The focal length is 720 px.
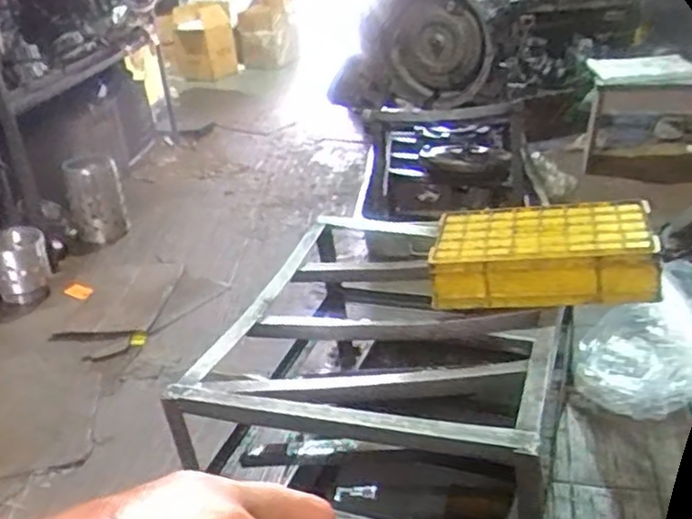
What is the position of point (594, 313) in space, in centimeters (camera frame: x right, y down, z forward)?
(61.1, 13.3, 176.3)

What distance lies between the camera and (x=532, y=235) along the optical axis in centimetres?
122.6

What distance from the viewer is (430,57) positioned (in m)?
2.373

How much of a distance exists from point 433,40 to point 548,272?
135.0cm

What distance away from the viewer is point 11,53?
2.114 metres

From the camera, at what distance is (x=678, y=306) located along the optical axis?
1.449 meters

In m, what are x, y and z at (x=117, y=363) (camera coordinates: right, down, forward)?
(-0.522, 0.238, 1.637)

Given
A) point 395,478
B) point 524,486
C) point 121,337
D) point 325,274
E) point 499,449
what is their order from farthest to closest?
point 121,337, point 395,478, point 325,274, point 524,486, point 499,449

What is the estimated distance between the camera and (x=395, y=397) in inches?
40.43

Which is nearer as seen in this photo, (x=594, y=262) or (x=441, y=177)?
(x=594, y=262)

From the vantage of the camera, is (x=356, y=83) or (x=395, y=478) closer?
(x=395, y=478)

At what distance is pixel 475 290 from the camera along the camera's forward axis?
1.192 m

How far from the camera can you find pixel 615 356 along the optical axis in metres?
1.510

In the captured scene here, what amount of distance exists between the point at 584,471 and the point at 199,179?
2.038 metres

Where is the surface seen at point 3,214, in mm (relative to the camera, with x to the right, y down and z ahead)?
(-983, -129, 2054)

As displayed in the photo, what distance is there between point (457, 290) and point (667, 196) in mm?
1604

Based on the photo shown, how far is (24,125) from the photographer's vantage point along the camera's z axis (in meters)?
2.207

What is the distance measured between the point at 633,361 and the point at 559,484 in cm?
35.0

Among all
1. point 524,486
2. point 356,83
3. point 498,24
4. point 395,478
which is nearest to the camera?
point 524,486

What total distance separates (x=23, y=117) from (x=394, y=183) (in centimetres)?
121.0

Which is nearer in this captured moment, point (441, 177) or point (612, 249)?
point (612, 249)

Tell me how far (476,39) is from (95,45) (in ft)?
4.387

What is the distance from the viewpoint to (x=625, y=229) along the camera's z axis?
1198mm
